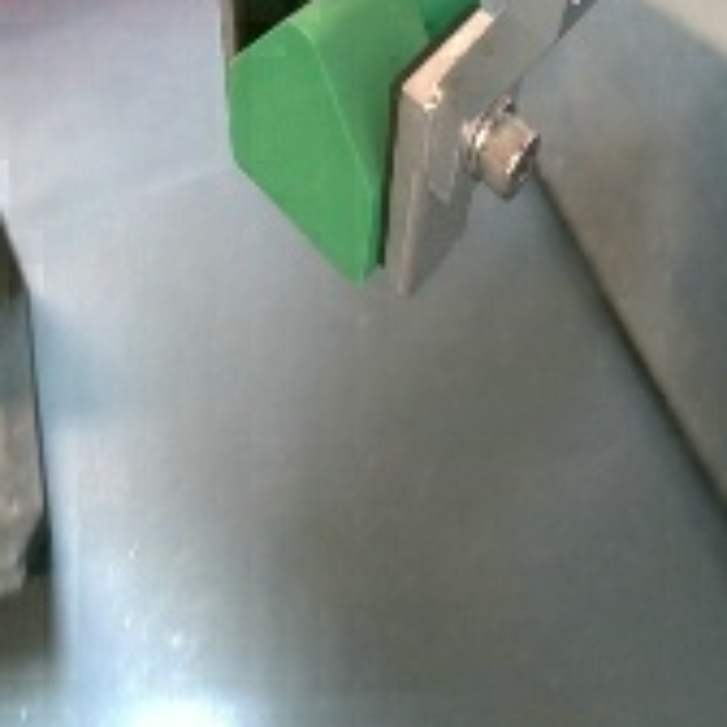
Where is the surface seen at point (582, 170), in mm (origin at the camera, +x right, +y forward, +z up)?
(86, 269, 57)

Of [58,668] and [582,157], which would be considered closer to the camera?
[58,668]

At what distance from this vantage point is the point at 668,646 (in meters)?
0.211

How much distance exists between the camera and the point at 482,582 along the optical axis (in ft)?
0.703

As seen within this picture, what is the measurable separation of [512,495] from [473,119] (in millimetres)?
137

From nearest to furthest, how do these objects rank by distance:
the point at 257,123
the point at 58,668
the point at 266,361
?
1. the point at 257,123
2. the point at 58,668
3. the point at 266,361

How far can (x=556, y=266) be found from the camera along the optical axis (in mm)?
271

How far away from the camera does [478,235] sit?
275 mm

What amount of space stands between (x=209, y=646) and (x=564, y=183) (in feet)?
0.613

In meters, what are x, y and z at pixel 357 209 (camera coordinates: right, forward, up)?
(-0.001, 0.128, 0.022)

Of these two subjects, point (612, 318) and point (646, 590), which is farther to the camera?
point (612, 318)

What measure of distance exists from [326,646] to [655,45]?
0.657 feet

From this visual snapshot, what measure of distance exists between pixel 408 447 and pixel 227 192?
112 millimetres

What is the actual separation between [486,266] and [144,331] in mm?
132

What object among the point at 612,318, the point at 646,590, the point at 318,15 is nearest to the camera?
the point at 318,15

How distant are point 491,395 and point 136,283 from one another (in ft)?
0.444

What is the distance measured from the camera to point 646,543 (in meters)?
0.224

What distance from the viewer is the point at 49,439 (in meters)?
0.221

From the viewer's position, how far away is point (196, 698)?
0.631 ft

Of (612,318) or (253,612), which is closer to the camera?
(253,612)

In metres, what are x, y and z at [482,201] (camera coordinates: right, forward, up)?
(0.049, 0.283, 0.051)

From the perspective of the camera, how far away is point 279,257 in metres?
0.263

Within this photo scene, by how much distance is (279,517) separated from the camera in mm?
217
